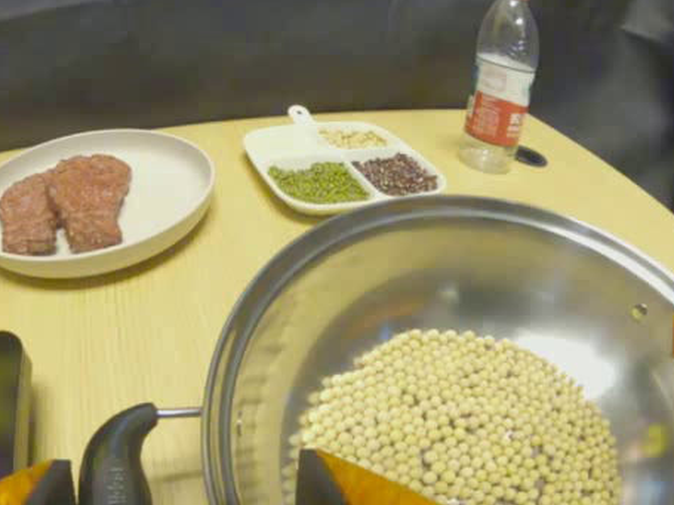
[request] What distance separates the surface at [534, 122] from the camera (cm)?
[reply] approx. 63.9 cm
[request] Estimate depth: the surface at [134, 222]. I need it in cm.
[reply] approx. 35.8 cm
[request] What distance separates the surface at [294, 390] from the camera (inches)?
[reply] approx. 8.3 in
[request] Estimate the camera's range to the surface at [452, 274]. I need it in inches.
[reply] approx. 10.8 in
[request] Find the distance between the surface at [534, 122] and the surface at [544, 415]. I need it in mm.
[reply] approx. 542 mm
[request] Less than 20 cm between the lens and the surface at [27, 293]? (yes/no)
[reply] no
